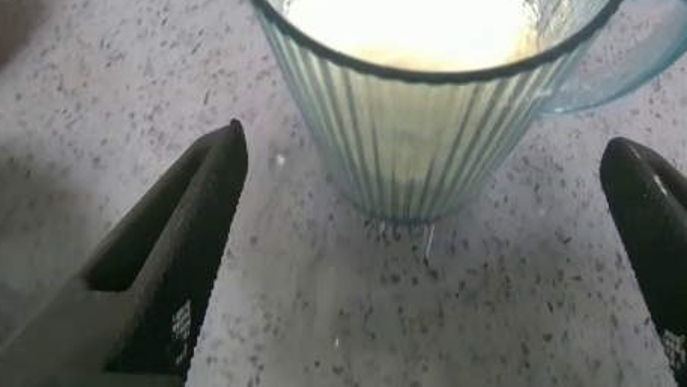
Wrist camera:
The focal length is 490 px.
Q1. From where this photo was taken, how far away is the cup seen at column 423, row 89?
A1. 3.3 inches.

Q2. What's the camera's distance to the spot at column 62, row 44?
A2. 8.8 inches.

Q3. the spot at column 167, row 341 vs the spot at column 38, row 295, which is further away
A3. The spot at column 38, row 295.

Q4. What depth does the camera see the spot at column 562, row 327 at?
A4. 6.6 inches.

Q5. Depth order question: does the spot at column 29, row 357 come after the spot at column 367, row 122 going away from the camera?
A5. No.

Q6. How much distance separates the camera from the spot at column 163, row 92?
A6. 8.3 inches.

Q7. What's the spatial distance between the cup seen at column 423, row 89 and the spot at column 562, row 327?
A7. 4.9 inches.

